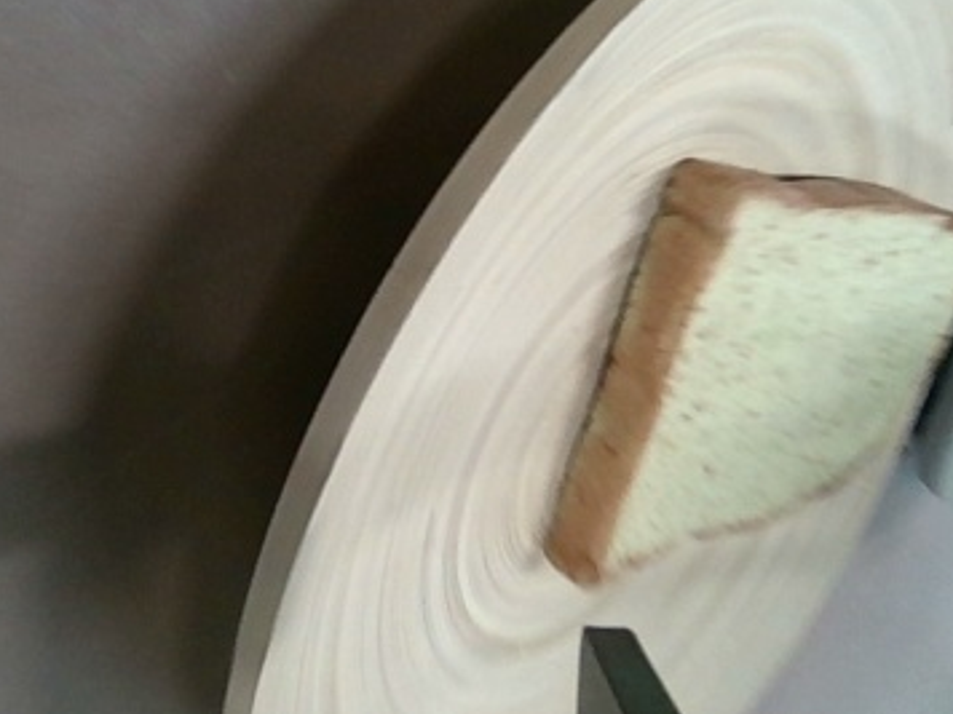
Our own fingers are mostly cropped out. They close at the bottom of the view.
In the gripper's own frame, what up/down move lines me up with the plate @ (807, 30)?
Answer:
Shift 11.7 cm up.
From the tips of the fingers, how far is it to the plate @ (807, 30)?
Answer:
19.2 cm from the fingertips.
